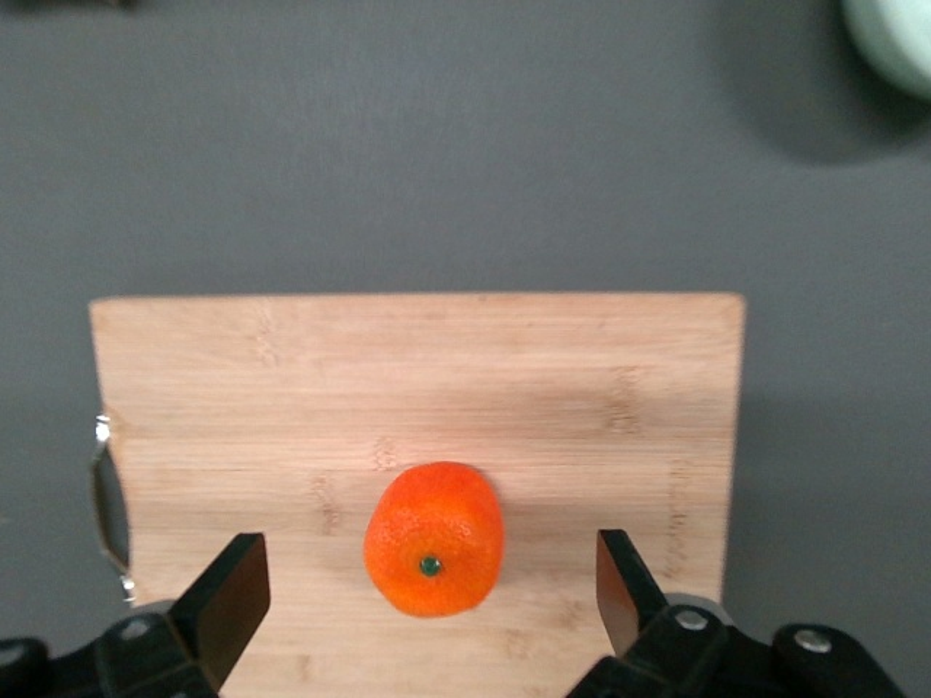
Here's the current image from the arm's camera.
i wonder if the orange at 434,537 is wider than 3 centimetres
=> yes
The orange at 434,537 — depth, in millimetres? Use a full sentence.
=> The range from the camera to the orange at 434,537 is 247 millimetres.
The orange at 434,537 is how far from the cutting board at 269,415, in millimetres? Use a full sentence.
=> The direct distance between the cutting board at 269,415 and the orange at 434,537 works out to 113 millimetres.
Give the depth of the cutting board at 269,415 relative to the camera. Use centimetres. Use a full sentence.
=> The z-distance from the camera to the cutting board at 269,415 is 29.6 centimetres.
